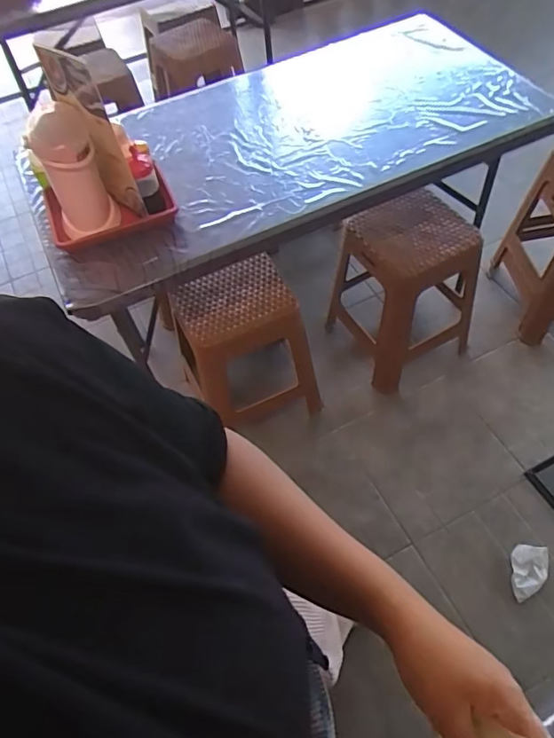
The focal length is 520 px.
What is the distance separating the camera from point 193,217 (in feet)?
3.65

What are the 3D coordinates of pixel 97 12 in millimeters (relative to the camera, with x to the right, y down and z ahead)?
(-639, -1267, 1865)

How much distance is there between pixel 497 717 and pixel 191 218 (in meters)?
1.00

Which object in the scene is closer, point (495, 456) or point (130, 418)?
point (130, 418)

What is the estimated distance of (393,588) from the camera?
373mm

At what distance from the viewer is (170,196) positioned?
1075mm

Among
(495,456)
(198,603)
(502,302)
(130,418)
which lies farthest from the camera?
(502,302)

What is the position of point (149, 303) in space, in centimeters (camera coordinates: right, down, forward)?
(-25.8, -13.2, 106.2)

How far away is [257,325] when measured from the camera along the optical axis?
1291 mm

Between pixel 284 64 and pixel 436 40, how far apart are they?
0.41 metres

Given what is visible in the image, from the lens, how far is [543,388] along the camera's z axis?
5.380 feet

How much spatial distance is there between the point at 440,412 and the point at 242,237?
916mm

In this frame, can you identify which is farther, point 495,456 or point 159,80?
point 159,80

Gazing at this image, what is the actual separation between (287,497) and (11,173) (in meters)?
2.56

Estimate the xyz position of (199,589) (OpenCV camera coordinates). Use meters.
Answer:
(-0.037, 0.106, 0.252)

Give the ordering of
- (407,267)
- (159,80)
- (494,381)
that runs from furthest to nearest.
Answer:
1. (159,80)
2. (494,381)
3. (407,267)

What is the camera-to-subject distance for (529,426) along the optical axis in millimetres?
1577

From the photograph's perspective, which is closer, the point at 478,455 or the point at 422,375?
the point at 478,455

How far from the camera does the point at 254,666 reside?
0.856 feet

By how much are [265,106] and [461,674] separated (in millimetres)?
1341

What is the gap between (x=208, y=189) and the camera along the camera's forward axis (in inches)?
46.28

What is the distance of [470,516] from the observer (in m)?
1.43

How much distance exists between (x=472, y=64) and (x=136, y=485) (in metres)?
1.49
